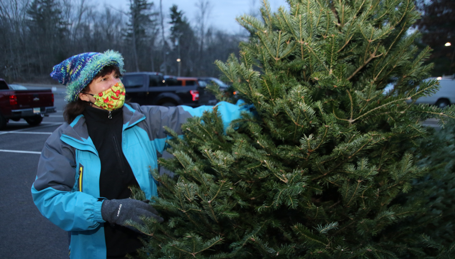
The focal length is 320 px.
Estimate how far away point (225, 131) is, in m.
1.227
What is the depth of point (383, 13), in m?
1.038
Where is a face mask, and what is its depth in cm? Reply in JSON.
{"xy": [110, 97], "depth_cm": 136.5}
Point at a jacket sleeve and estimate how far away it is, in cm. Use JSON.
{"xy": [181, 118], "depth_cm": 144.4}
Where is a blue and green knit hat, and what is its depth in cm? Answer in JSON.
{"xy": [83, 70], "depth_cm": 131.1}
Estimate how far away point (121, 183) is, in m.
1.346
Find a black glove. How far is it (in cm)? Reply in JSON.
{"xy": [127, 211], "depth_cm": 110.4}
